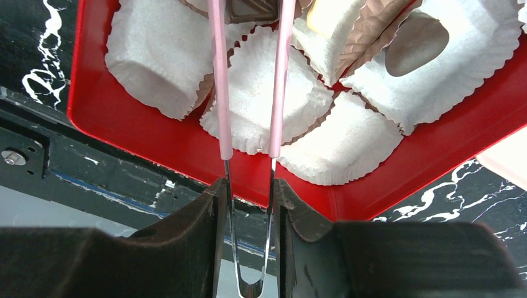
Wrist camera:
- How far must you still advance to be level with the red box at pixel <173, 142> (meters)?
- 0.038 meters
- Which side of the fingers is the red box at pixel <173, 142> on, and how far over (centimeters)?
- 5.2 centimeters left
